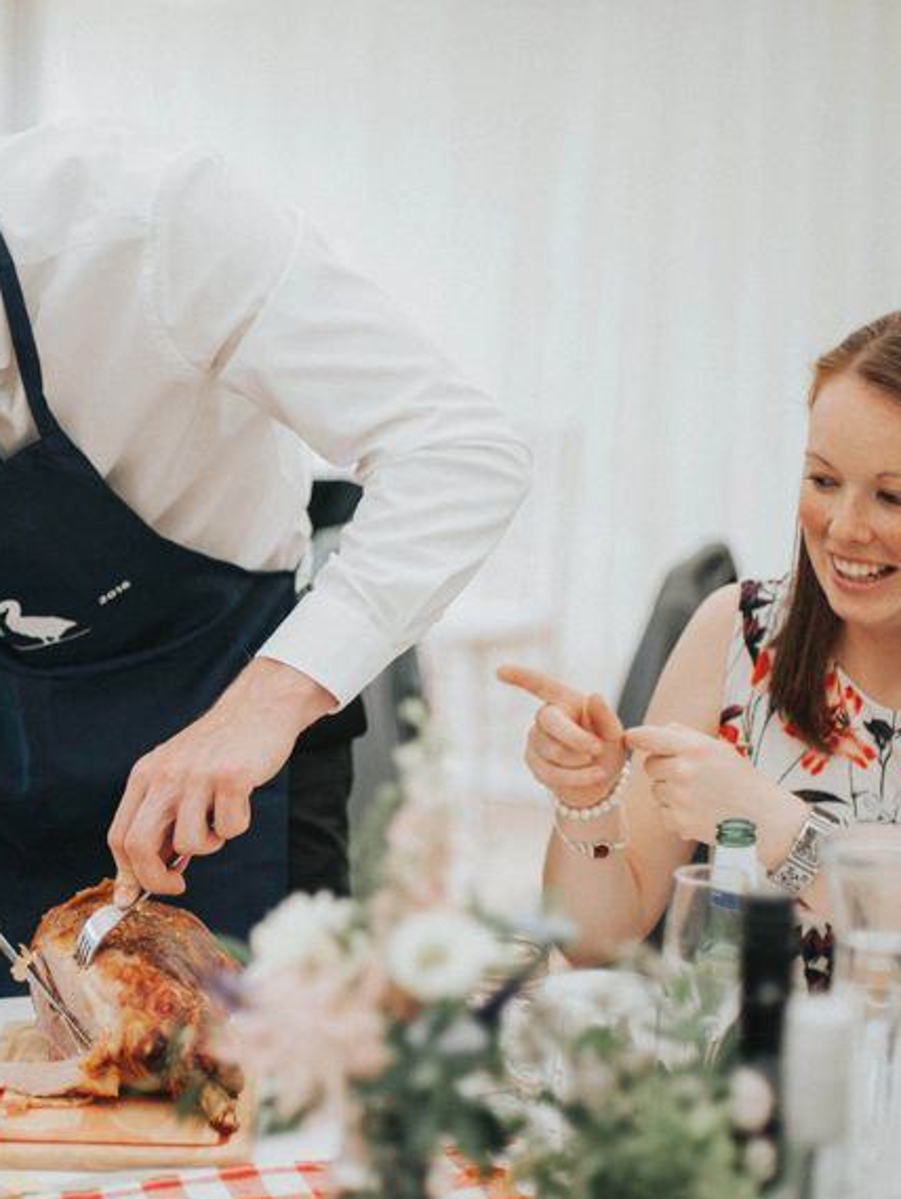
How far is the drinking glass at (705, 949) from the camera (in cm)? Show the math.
Edges: (706, 864), (701, 1057)
Actual size ≈ 14.3 cm
Size in the image = √((706 - 701)² + (1057 - 864)²) = 193 px
Focal length ≈ 1880 px
Distance from the camera = focal length × actual size / size in the image = 1880 × 14.3 / 193 = 139.3 cm
